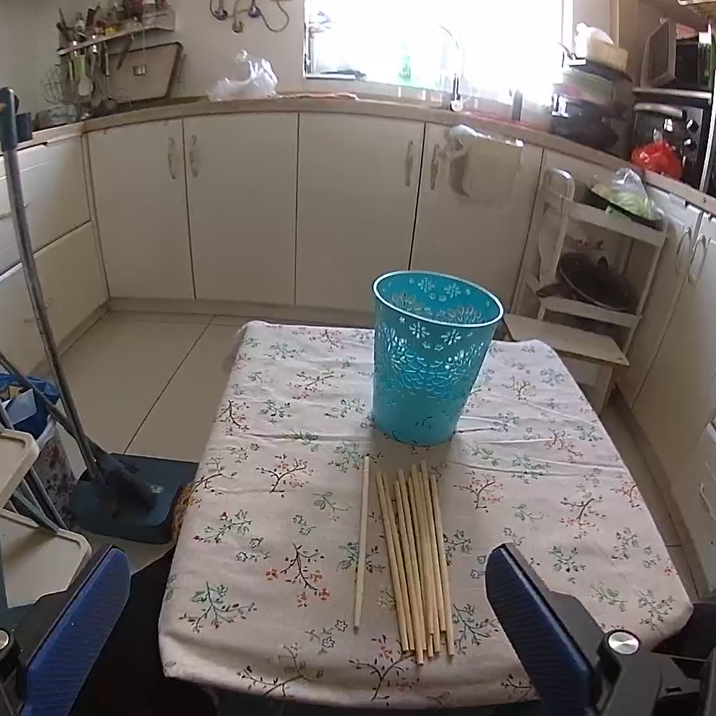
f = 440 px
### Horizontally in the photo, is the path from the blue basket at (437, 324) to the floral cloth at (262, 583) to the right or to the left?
left

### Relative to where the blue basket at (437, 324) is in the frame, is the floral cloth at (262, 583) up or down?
down

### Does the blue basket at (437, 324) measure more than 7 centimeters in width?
Yes

